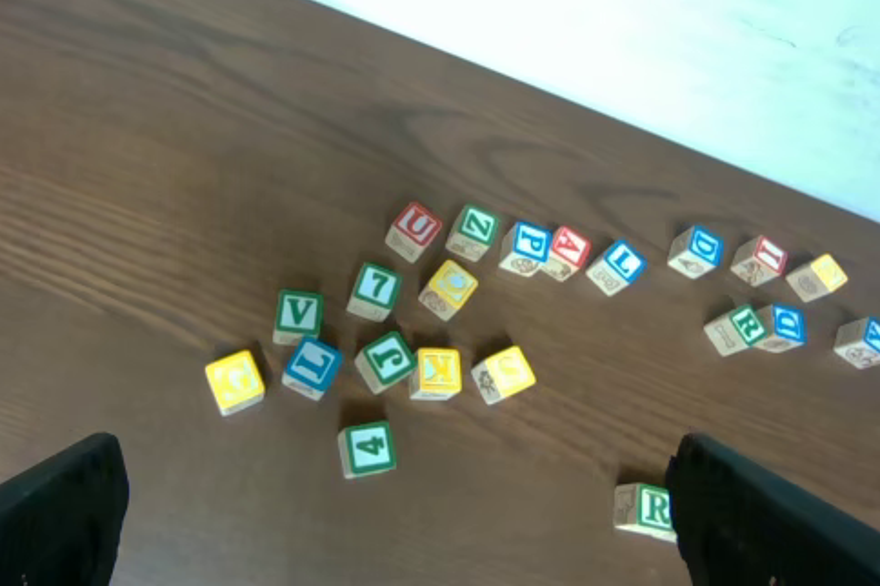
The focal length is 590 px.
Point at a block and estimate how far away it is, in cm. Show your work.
Position in the image: (233, 373)
Edges: (225, 357), (245, 406)
Apparent size = sqrt((245 - 225)**2 + (406 - 357)**2) = 53 px
Real size ~ 3.4 cm
Depth = focal length * real size / apparent size = 590 * 3.4 / 53 = 37.8 cm
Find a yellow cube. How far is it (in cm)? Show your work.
Position in the image: (435, 379)
Edges: (435, 348), (435, 399)
Apparent size = 399 - 348 = 51 px
Real size ~ 3.5 cm
Depth = focal length * real size / apparent size = 590 * 3.5 / 51 = 40.5 cm
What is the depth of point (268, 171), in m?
0.483
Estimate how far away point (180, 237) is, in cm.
44.3
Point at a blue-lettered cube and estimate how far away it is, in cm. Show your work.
Position in the image: (313, 364)
Edges: (300, 391), (324, 344)
Apparent size = sqrt((324 - 300)**2 + (391 - 344)**2) = 53 px
Real size ~ 3.5 cm
Depth = focal length * real size / apparent size = 590 * 3.5 / 53 = 39.0 cm
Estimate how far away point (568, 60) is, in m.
0.558
